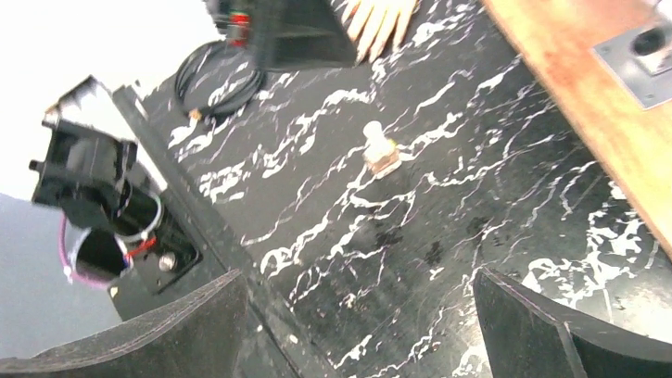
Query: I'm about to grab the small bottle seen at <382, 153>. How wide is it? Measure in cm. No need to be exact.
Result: 4cm.
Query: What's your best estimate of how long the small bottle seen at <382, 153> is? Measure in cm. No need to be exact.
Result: 6cm.
